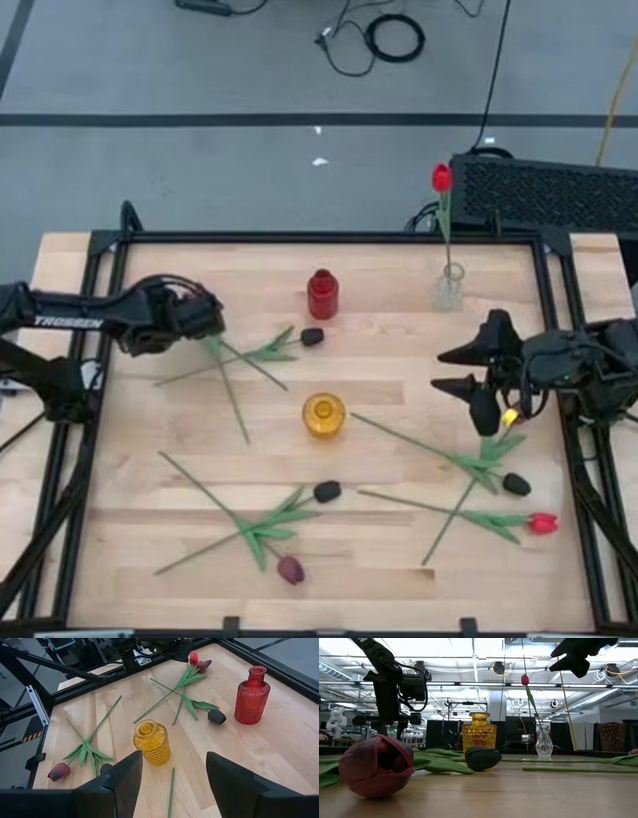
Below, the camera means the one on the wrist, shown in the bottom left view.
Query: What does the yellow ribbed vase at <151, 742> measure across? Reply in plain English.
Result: Roughly 0.068 m.
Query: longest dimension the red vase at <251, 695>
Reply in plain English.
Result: I'd guess 0.131 m.
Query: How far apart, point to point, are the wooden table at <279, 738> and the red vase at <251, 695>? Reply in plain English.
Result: About 0.114 m.
